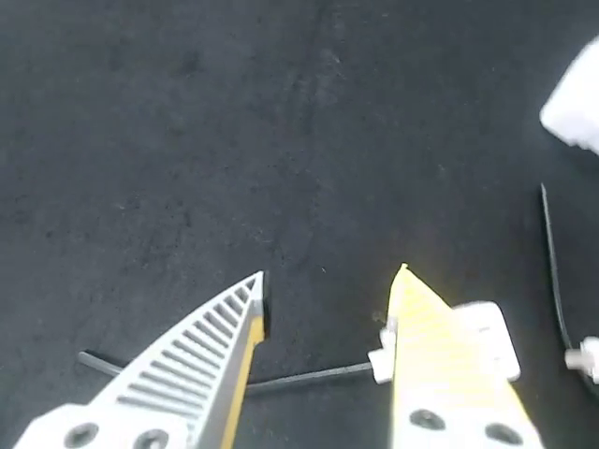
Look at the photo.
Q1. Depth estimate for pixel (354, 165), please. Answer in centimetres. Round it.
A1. 21

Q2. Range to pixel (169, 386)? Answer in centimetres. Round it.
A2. 8

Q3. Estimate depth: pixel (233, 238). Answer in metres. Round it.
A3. 0.20

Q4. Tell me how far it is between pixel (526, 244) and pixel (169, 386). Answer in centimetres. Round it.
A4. 18

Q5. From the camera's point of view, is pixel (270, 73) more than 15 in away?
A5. nope

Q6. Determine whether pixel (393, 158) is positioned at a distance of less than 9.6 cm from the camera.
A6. nope

